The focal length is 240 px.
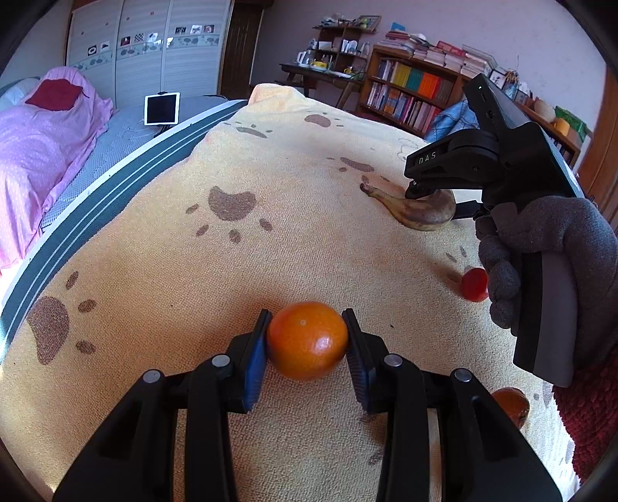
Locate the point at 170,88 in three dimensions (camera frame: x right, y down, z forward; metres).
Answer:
(-1.862, -2.273, 2.247)

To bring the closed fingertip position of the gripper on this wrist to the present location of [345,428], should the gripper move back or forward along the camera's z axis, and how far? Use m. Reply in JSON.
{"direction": "back", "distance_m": 0.034}

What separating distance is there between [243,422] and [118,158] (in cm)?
121.3

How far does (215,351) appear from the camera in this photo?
0.361 feet

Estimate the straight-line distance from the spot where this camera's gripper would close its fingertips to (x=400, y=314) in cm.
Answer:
6.6

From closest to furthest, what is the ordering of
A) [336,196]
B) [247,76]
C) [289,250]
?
[289,250]
[336,196]
[247,76]

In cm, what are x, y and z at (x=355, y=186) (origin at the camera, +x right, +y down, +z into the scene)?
(4.9, -6.8, 22.8)

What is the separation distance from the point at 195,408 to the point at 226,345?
62mm

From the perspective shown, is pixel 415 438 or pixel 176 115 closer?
pixel 415 438

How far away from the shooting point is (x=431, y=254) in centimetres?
19.5

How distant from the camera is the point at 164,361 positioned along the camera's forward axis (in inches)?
3.86

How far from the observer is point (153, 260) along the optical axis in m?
0.134

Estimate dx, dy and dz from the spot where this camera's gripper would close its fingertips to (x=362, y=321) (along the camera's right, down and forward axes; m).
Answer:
(0.035, 0.006, 0.010)

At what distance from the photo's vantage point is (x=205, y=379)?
6.5 centimetres

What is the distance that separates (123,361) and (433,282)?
0.220 metres

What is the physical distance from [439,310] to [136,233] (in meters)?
0.229

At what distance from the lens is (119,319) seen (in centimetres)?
10.2

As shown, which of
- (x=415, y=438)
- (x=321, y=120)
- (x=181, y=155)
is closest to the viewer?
(x=415, y=438)

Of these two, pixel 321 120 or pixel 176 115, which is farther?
pixel 176 115

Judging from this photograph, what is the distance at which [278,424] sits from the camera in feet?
0.304

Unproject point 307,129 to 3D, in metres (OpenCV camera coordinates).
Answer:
(0.000, -0.184, 0.317)

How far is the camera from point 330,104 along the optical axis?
2.296m

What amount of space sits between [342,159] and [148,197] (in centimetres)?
21.4

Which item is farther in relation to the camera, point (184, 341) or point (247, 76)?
point (247, 76)

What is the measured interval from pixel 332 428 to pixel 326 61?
286.6cm

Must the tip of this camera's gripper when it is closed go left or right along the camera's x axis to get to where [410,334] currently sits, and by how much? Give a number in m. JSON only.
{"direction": "right", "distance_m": 0.068}

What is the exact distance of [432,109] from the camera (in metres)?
1.221
